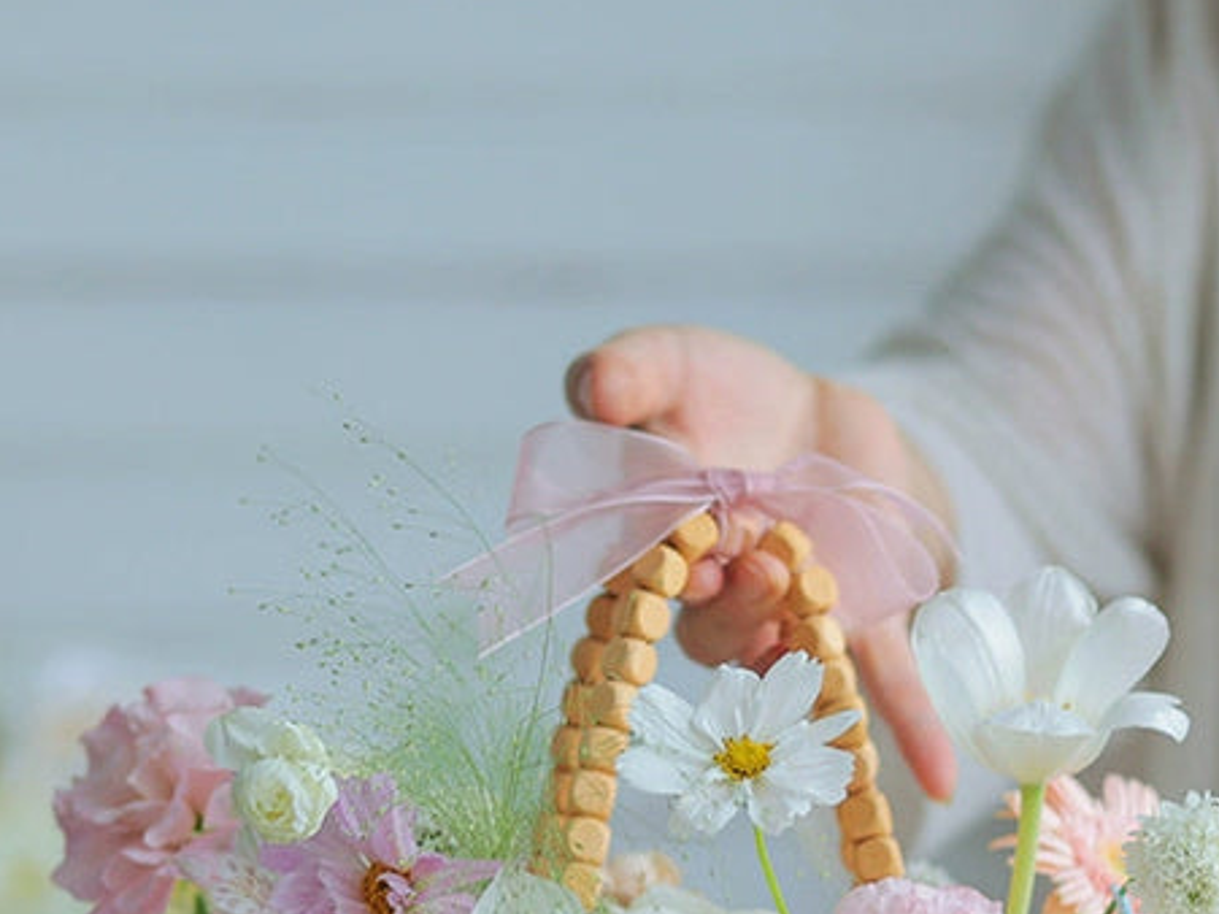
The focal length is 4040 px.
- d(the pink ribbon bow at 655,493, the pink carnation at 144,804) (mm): 164
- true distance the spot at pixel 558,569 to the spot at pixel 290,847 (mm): 120
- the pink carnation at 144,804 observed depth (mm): 1108
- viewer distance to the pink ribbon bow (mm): 1091
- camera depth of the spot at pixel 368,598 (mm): 1081
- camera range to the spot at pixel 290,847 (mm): 1025
